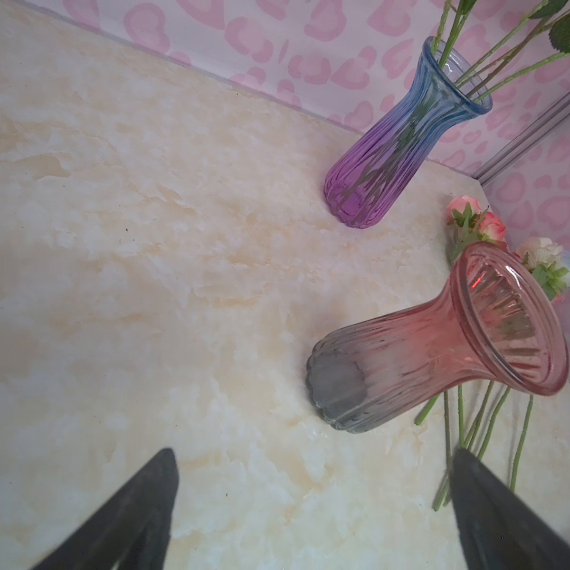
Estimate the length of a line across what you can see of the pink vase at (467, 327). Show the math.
Physical size: about 22.0 cm
Edge pixels: (308, 359), (553, 310)
Apparent size = sqrt((553 - 308)^2 + (359 - 310)^2) = 250 px
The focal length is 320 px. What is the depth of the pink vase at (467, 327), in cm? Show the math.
Distance from the camera = focal length * physical size / apparent size = 320 * 22.0 / 250 = 28.2 cm
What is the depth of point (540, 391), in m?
0.184
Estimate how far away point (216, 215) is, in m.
0.387
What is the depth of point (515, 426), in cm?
49.1
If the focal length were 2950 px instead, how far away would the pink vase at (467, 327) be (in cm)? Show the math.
Distance from the camera = focal length * physical size / apparent size = 2950 * 22.0 / 250 = 259.6 cm
